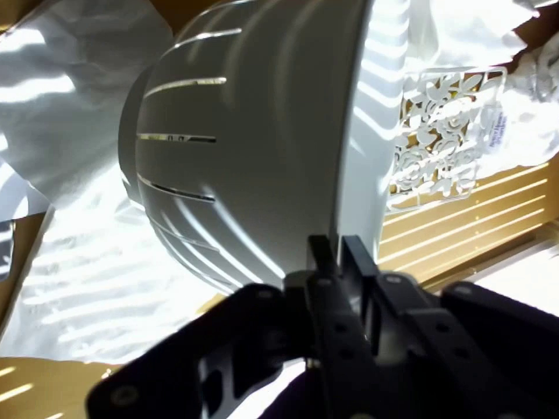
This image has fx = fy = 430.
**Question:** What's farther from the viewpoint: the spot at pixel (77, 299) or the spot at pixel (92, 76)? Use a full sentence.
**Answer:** Seen from the camera, of the spot at pixel (77, 299) and the spot at pixel (92, 76) the further one is the spot at pixel (77, 299).

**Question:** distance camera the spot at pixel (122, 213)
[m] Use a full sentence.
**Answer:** The range from the camera to the spot at pixel (122, 213) is 0.371 meters.

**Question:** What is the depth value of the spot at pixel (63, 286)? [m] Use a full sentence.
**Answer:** The image puts the spot at pixel (63, 286) at a depth of 0.373 meters.

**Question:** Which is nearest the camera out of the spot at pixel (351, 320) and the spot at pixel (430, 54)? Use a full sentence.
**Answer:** Between the spot at pixel (351, 320) and the spot at pixel (430, 54), the one closer to the camera is the spot at pixel (351, 320).

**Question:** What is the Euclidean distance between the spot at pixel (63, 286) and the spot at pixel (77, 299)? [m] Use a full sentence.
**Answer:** As the crow flies, the spot at pixel (63, 286) to the spot at pixel (77, 299) is 0.020 meters.

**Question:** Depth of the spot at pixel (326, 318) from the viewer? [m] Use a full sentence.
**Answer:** As far as I can tell, the spot at pixel (326, 318) is 0.102 meters from the camera.

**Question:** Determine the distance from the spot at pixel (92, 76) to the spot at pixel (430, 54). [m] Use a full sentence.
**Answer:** The real-world distance between the spot at pixel (92, 76) and the spot at pixel (430, 54) is approximately 0.318 meters.

